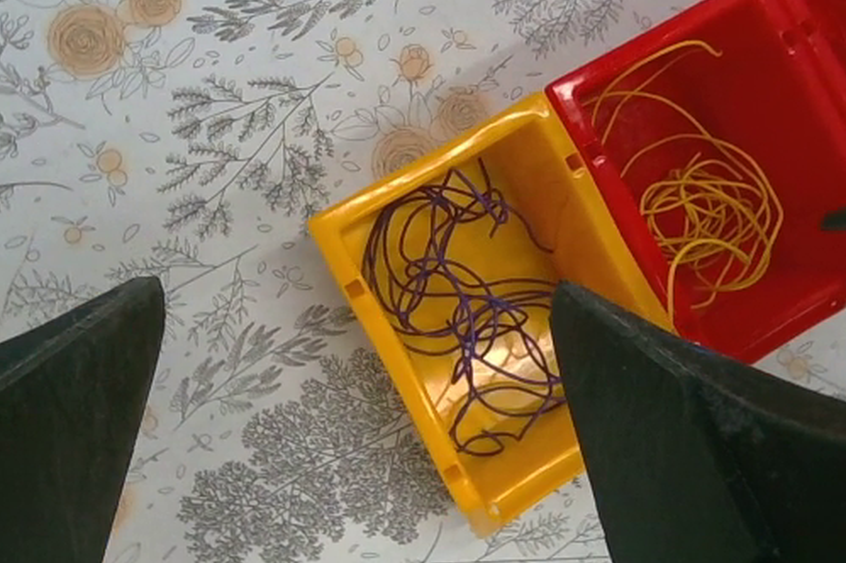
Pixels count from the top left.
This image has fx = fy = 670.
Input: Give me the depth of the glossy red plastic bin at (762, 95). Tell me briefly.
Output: 329 mm from the camera.
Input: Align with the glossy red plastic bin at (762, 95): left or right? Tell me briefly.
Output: Should be right.
